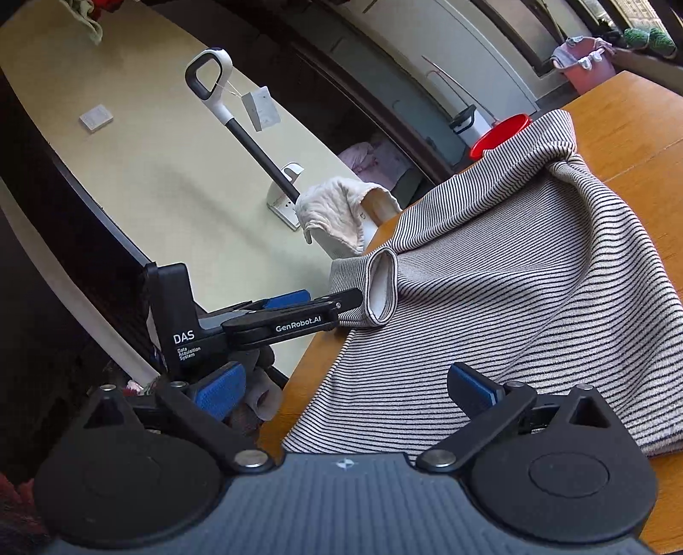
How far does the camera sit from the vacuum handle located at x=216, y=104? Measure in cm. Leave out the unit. 61.6
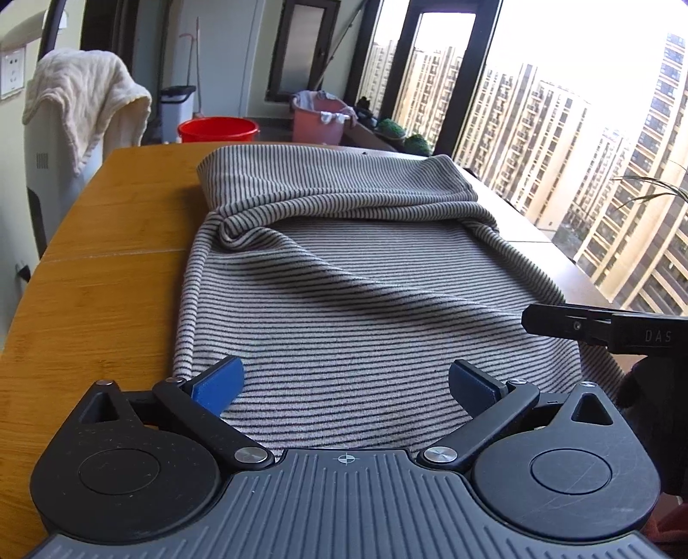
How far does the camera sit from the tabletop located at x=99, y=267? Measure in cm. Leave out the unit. 18.5
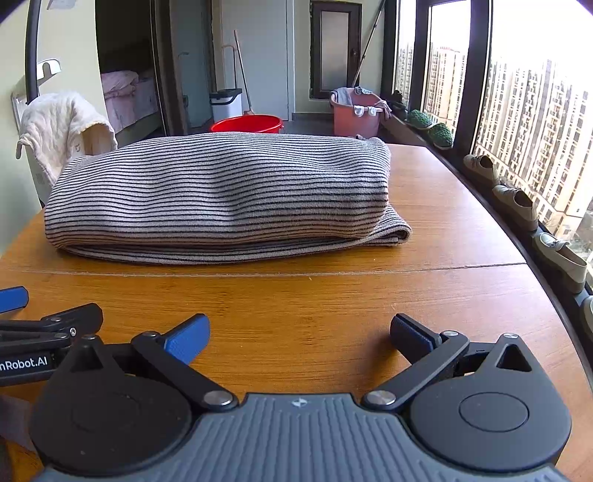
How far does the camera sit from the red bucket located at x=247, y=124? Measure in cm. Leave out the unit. 124.9
